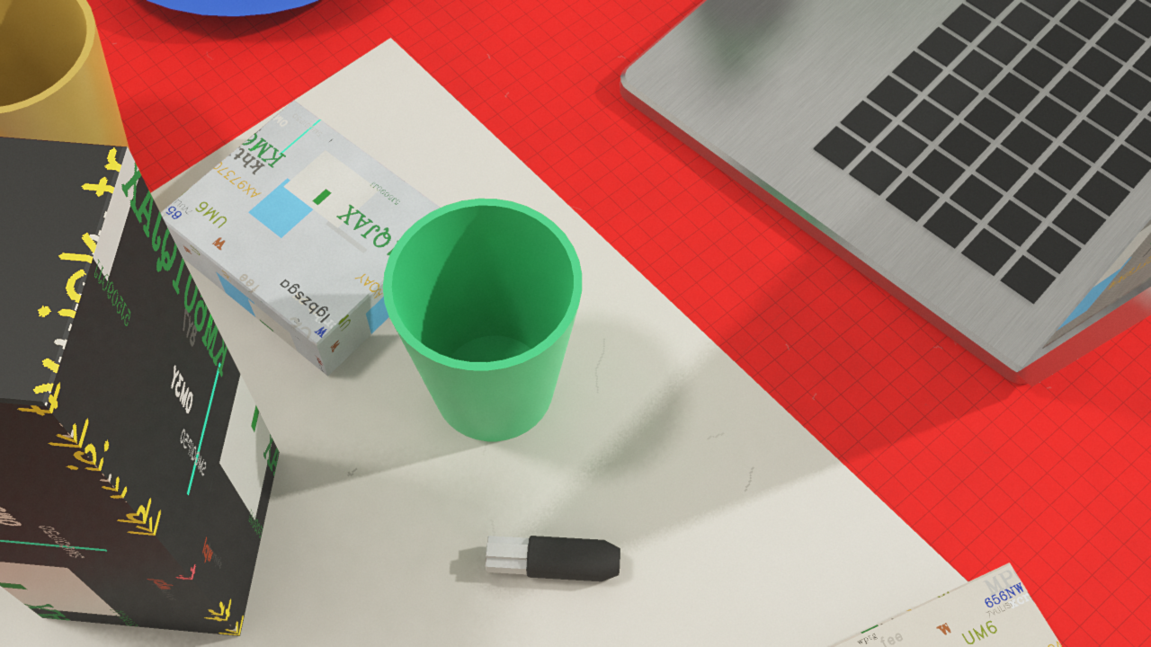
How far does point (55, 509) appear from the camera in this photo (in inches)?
13.72

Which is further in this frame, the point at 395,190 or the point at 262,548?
the point at 395,190

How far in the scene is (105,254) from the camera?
1.017 feet

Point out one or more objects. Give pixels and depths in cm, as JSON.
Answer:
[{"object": "plug", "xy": [553, 557], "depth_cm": 46.0}]

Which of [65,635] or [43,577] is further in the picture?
[65,635]

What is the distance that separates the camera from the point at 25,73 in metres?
0.532

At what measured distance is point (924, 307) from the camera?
20.26 inches

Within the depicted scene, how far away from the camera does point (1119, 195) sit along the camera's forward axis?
53.7 centimetres

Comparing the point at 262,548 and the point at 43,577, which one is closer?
the point at 43,577

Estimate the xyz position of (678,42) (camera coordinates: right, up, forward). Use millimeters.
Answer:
(46, 126, 574)

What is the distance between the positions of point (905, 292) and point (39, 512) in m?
0.331

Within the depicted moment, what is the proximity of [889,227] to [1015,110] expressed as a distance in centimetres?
8.6

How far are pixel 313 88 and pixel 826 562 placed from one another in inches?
11.93

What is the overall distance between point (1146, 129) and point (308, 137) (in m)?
0.357

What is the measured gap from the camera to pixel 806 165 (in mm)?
543

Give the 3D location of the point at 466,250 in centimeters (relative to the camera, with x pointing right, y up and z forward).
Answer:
(-4.0, 2.7, 46.6)

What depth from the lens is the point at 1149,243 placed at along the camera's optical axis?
479 millimetres

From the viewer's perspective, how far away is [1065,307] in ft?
1.680
